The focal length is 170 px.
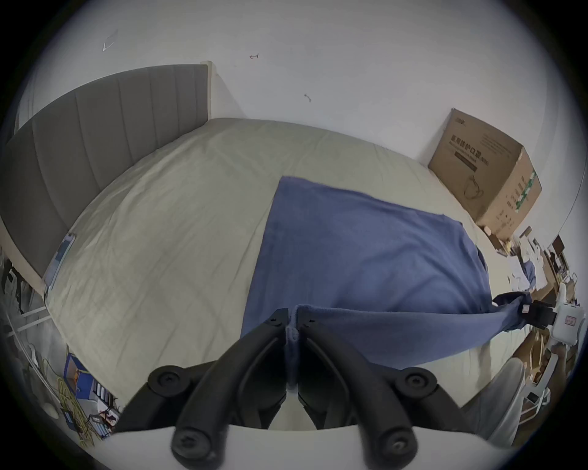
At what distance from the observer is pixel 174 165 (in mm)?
395

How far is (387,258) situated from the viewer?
29.1 cm

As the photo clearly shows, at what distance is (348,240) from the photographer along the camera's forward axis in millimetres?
303

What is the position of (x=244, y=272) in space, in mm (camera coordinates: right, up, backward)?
(-68, -51, -231)

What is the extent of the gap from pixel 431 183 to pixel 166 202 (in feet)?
3.373

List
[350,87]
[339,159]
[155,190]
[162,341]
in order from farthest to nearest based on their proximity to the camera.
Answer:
[350,87]
[339,159]
[155,190]
[162,341]

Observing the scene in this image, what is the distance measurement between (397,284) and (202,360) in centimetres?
30.4

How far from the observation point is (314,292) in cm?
22.7

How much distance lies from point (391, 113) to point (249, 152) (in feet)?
2.928

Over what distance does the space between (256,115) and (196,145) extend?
0.545 meters

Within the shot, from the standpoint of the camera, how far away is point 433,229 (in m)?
0.359

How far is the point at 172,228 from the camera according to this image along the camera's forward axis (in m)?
0.258

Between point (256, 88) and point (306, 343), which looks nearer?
point (306, 343)

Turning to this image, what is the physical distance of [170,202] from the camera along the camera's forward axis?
29.9cm

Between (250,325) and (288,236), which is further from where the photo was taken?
(288,236)

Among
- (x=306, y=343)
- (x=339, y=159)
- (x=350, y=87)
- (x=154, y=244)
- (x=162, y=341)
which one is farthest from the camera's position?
(x=350, y=87)

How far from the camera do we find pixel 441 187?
0.686 meters

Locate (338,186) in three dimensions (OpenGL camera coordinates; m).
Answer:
(0.112, 0.126, -0.423)

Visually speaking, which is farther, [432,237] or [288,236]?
[432,237]

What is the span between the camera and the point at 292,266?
0.818 feet

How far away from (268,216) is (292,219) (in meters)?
0.044

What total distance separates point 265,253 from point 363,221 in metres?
0.215

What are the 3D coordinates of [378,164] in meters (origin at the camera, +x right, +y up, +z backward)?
(0.338, 0.287, -0.615)
